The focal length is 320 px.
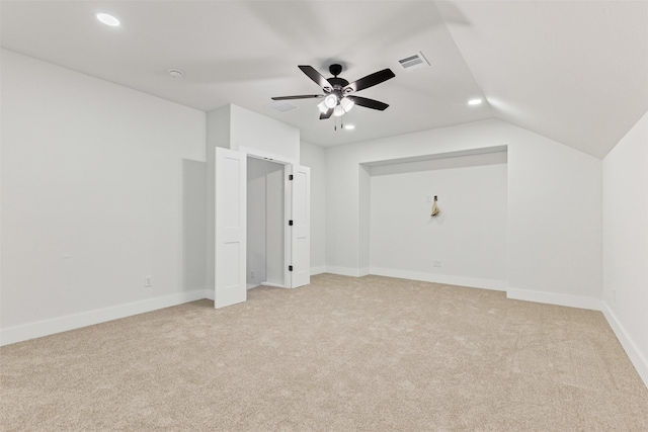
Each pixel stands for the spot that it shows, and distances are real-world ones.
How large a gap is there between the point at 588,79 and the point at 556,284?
327 cm

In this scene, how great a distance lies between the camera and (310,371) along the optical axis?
8.02 ft

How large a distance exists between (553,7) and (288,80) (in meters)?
2.63

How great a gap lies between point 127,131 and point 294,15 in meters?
2.67

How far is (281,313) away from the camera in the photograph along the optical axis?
3955 millimetres

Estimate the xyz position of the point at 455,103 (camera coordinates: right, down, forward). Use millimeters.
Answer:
(1775, -1522, 4324)

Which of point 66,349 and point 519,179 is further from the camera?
point 519,179

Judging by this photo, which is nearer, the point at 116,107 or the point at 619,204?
the point at 619,204

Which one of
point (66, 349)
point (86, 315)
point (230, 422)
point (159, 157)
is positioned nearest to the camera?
point (230, 422)

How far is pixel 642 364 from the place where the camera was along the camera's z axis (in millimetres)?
2344

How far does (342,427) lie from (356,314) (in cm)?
215

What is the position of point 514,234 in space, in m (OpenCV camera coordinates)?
(2.84, 0.27, 4.76)

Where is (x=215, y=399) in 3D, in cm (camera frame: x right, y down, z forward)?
(-71, 119, 207)

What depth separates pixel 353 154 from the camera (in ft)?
21.6

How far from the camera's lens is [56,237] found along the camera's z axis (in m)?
3.33

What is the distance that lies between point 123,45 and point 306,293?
3.79 m

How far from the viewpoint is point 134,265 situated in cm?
396

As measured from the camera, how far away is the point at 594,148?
379cm

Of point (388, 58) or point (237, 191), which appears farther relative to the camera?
point (237, 191)

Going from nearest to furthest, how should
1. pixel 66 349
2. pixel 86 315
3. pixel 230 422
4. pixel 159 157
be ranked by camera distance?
pixel 230 422, pixel 66 349, pixel 86 315, pixel 159 157

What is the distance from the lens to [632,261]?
2.72 metres

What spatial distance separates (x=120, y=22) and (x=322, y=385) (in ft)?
10.6

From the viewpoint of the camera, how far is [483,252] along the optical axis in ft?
17.8
